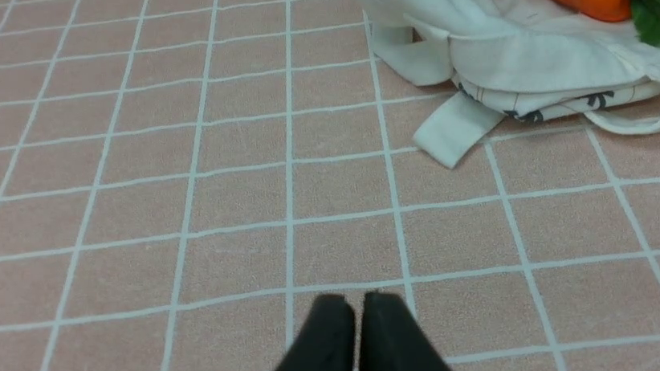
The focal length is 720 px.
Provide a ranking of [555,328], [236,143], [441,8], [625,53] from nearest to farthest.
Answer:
[555,328] < [441,8] < [625,53] < [236,143]

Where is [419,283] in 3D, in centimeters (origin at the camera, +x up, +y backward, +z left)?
(-3.9, -28.7, -3.5)

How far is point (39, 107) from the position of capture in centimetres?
40.5

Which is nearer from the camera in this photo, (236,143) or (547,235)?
(547,235)

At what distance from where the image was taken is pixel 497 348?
0.860 feet

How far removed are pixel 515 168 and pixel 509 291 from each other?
0.070 m

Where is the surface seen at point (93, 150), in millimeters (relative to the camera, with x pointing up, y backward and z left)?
(18, -372, 120)

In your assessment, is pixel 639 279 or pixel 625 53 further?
pixel 625 53

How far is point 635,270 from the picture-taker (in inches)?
11.02

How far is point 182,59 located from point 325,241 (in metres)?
0.174

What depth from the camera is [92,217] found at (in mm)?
336

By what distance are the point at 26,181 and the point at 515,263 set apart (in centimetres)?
23.6

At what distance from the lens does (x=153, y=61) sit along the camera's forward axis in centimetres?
42.7

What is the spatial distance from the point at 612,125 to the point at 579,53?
0.124 feet

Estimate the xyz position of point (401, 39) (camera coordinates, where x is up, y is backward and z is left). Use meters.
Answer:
(0.079, -0.391, -0.039)

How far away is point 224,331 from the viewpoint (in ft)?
0.923

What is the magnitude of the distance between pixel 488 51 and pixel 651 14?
113 mm

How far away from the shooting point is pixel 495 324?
269mm

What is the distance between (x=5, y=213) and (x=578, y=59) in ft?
0.887

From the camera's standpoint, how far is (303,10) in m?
0.451

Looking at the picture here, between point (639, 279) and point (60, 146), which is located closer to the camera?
point (639, 279)

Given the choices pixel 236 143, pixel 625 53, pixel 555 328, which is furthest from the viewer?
pixel 236 143

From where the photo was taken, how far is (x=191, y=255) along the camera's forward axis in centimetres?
31.2
